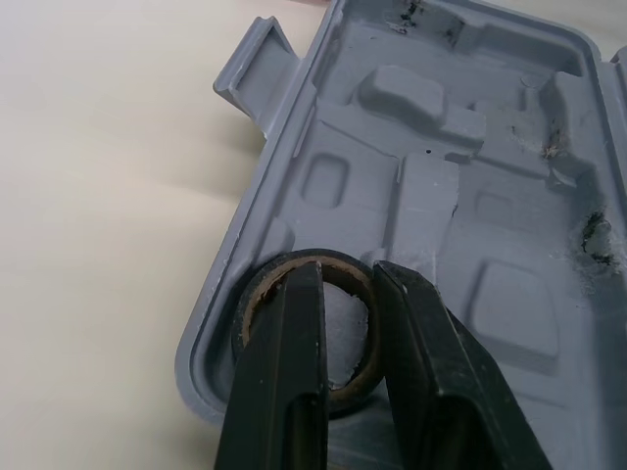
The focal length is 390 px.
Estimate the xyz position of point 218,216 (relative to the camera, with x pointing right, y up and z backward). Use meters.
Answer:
(-0.031, 0.006, -0.124)

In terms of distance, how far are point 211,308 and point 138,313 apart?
0.03 m

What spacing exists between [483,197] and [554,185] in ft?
0.10

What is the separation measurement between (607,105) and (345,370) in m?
0.15

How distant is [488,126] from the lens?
15.2 cm

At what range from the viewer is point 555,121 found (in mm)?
154

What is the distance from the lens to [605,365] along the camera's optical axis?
0.11m

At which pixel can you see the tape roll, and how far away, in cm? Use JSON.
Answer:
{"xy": [253, 300], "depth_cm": 9.6}

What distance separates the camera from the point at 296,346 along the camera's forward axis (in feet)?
0.21

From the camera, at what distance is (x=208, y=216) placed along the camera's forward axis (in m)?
0.12

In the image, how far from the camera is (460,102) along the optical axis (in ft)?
0.53

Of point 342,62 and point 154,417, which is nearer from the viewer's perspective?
point 154,417

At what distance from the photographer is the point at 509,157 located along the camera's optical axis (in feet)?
0.47

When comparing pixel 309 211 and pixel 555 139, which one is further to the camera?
pixel 555 139

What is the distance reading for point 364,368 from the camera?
92 mm

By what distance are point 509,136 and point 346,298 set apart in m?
0.10

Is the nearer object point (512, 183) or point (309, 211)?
point (309, 211)

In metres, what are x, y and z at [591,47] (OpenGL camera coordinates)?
(0.124, 0.085, -0.171)
